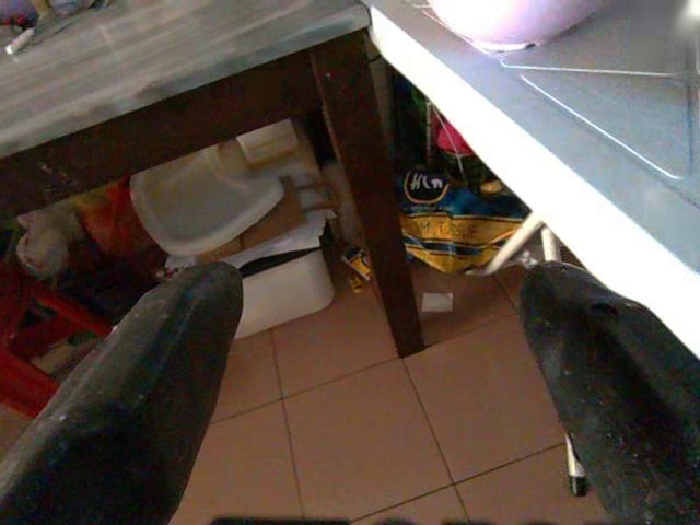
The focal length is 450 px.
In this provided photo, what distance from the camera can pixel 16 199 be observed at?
49.5 centimetres

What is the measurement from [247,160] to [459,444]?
0.760 metres

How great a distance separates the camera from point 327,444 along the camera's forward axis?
2.849 feet

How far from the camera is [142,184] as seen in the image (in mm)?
1064

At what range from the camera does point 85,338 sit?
1133 millimetres

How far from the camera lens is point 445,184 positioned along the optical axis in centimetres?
91.4

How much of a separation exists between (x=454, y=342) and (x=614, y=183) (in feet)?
2.560

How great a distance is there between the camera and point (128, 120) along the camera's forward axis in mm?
460

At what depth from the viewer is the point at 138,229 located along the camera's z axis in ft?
3.421

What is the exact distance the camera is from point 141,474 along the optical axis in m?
0.061

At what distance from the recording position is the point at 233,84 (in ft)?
1.498

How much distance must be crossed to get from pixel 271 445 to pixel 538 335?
2.948 feet

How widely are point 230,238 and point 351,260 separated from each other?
28.3 cm

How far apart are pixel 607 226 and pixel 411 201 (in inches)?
29.56

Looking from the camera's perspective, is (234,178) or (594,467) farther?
(234,178)

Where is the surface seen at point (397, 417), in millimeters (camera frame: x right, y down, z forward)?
(84, 305, 873)

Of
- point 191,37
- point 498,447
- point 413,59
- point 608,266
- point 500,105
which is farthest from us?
point 498,447

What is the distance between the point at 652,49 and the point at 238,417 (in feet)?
3.023

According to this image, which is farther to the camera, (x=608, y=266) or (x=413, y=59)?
(x=413, y=59)

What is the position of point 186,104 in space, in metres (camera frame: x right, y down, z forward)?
(-0.174, -0.162, 0.460)

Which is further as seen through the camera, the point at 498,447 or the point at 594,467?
the point at 498,447

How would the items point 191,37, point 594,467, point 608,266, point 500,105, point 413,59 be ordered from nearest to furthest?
point 594,467
point 608,266
point 500,105
point 413,59
point 191,37

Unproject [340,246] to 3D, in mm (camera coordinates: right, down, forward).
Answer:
(-32, -34, 1026)
